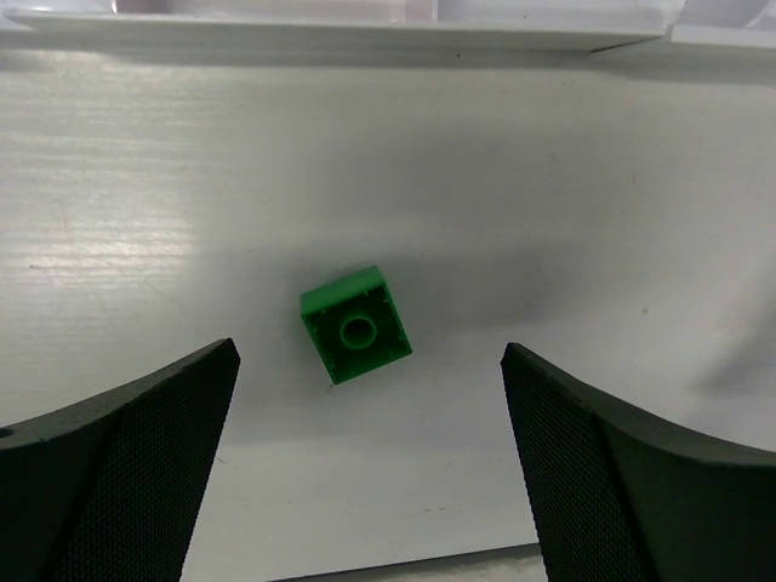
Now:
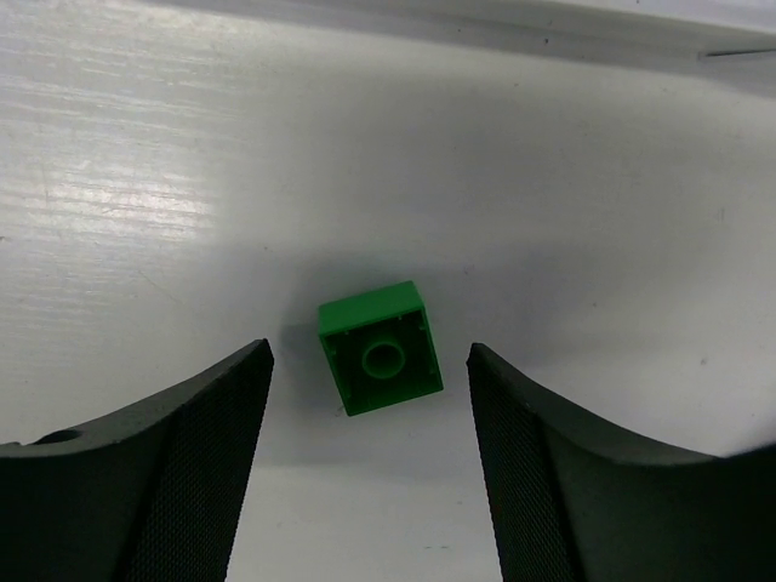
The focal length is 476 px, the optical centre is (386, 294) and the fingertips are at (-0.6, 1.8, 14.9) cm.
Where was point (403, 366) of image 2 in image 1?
[375, 336]
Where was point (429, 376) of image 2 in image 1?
[399, 342]
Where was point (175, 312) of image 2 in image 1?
[178, 314]
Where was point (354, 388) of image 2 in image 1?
[337, 359]
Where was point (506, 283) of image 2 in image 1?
[458, 259]
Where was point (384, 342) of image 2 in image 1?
[357, 317]
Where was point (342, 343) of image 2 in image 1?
[322, 321]
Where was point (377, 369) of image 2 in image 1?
[354, 341]
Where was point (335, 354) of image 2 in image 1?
[316, 331]
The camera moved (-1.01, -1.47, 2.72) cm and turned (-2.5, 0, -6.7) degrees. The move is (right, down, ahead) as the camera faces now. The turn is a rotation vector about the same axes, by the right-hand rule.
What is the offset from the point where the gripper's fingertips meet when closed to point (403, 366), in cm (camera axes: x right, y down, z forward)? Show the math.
In image 1: (375, 336)
Lens distortion: small
Without the rotation = (375, 336) rotated by (2.5, 0, 6.7) degrees = (371, 314)
Disparity in y = 314 − 366 = -52 px
Pixels from centre = 314 − 294 = 20 px
Depth = (focal length × move down − pixels from centre × move ahead) / disparity = (476 × (-1.47) − 20 × 2.72) / (-52) = (-699.72 − 54.4) / (-52) = -754.12 / (-52) = 14.5 cm
Right of the camera = (x − centre x) × depth / focal length = (403 − 386) × 14.5 / 476 = 0.5 cm
Down from the camera = (y − centre y) × depth / focal length = (366 − 294) × 14.5 / 476 = 2.2 cm
From the fingertips = (right, down, depth) − fingertips = (0.5, 2.2, 14.5) − (-0.6, 1.8, 14.9) = (1.1, 0.4, -0.4) cm
If I closed now, would that point be between the fingertips? yes
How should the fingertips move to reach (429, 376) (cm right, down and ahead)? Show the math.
In image 1: (399, 342)
Lens distortion: small
Without the rotation = (399, 342) rotated by (2.5, 0, 6.7) degrees = (394, 322)
Disparity in y = 322 − 376 = -54 px
Pixels from centre = 322 − 294 = 28 px
Depth = (focal length × move down − pixels from centre × move ahead) / disparity = (476 × (-1.47) − 28 × 2.72) / (-54) = (-699.72 − 76.16) / (-54) = -775.88 / (-54) = 14.4 cm
Right of the camera = (x − centre x) × depth / focal length = (429 − 386) × 14.4 / 476 = 1.3 cm
Down from the camera = (y − centre y) × depth / focal length = (376 − 294) × 14.4 / 476 = 2.5 cm
From the fingertips = (right, down, depth) − fingertips = (1.3, 2.5, 14.4) − (-0.6, 1.8, 14.9) = (1.9, 0.7, -0.5) cm
If I closed now, would that point be between the fingertips? yes
